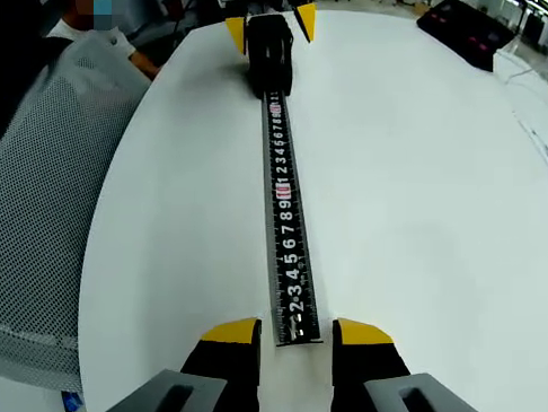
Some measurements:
How much farther than the surface at (189,343) is the surface at (279,172) from the camera (inches)? No need to be exact. Answer in JSON.
=> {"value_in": 2}
From the camera, how far is the surface at (300,392) (inches)? No need to be exact. Answer in JSON.
=> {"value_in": 4}
Find the distance between the surface at (383,270) and the camera. [inches] No need to be exact. Answer in JSON.
=> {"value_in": 6}
What's the distance to the surface at (302,326) from the camera position (inches)? No need to be exact. Answer in JSON.
=> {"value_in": 5}
